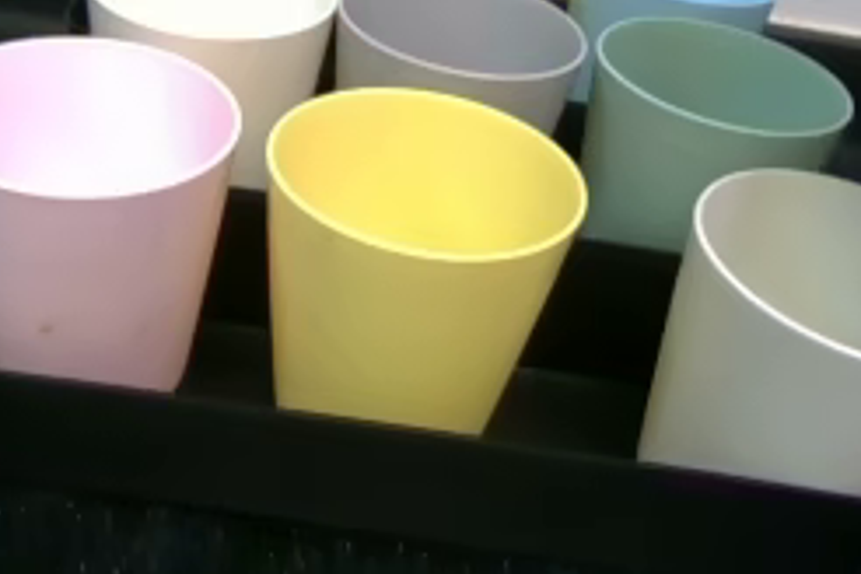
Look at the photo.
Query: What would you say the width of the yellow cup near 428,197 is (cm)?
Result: 6.4 cm
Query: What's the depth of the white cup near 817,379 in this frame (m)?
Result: 0.244 m
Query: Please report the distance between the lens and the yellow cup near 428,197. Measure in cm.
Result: 30.0 cm
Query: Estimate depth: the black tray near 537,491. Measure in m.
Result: 0.269 m
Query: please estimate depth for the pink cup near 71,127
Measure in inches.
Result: 11.8 in
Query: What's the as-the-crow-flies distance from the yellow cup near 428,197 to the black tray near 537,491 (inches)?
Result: 3.2 in
